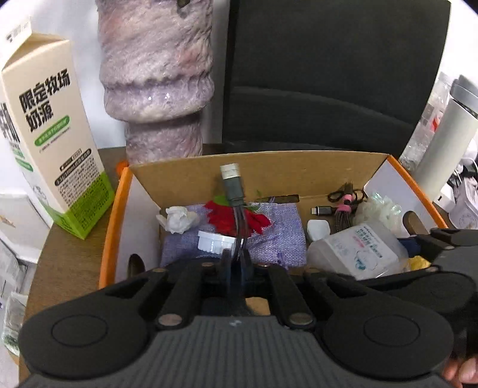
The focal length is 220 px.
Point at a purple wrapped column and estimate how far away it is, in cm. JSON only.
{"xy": [158, 89], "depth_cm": 17.8}
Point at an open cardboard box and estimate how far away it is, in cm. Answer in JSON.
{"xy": [115, 215], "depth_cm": 14.8}
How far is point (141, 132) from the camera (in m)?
0.223
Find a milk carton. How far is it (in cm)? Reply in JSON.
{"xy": [54, 143], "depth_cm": 13.6}
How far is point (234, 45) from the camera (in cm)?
16.5
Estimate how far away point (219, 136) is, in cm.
33.7
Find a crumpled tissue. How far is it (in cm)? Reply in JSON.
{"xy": [178, 219], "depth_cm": 19.2}
